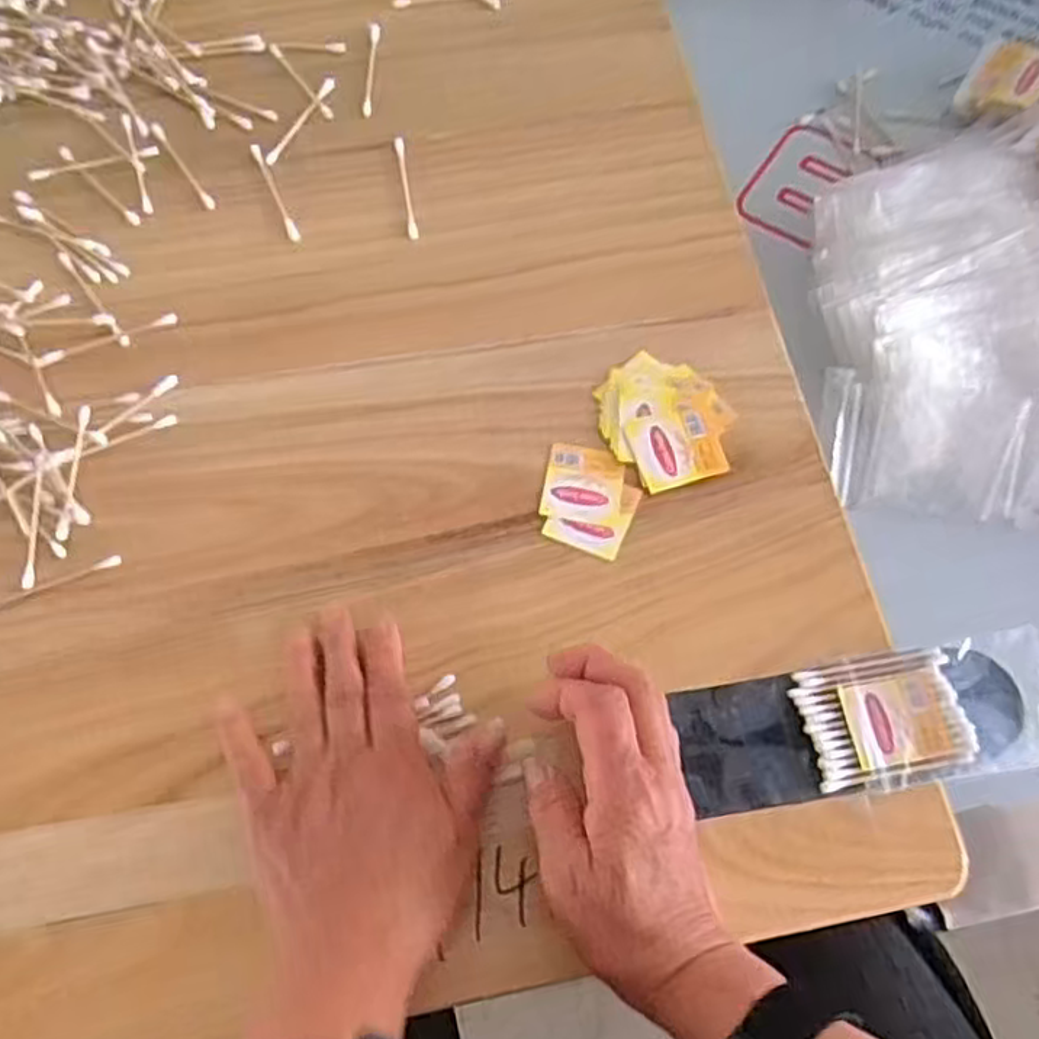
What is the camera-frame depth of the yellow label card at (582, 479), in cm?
47.5
